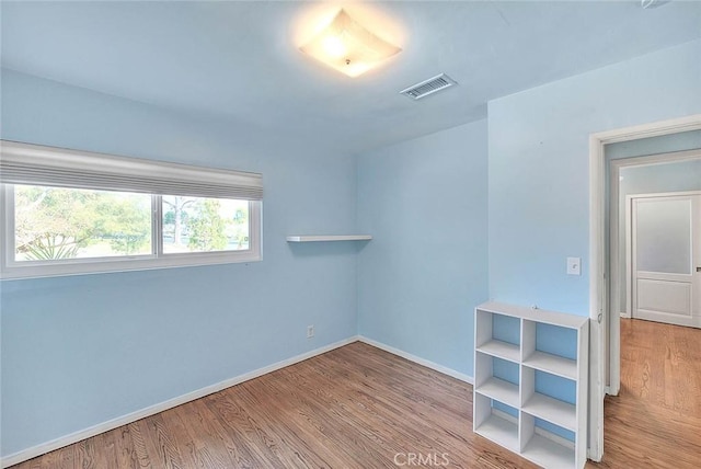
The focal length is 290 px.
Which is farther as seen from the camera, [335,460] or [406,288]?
[406,288]

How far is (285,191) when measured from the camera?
3.29 m

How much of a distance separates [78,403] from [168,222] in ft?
4.71

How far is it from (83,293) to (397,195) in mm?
3013

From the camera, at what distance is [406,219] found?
11.3 feet

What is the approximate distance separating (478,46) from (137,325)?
3.09 metres

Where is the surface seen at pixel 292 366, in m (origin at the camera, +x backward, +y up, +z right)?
(-3.26, -1.48, -0.64)

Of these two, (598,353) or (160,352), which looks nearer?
(598,353)

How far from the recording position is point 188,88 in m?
2.11

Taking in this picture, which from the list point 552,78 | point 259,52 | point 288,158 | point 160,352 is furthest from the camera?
point 288,158

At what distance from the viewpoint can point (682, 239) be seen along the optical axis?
4508 millimetres

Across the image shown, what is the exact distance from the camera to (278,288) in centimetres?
323

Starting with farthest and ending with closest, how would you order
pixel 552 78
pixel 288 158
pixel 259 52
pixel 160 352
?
pixel 288 158 → pixel 160 352 → pixel 552 78 → pixel 259 52

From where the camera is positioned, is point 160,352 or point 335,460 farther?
point 160,352

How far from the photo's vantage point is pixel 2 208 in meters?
1.86

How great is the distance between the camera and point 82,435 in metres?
2.10

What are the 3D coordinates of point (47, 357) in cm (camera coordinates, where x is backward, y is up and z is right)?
(-198, -84, -205)

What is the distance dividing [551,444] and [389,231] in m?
2.38

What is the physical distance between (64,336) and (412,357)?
10.3 feet

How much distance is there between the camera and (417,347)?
11.0ft

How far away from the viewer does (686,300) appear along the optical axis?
4453 mm

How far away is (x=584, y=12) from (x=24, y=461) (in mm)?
4148

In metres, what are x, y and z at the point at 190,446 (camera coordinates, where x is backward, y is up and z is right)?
(-2.06, -1.50, -1.13)
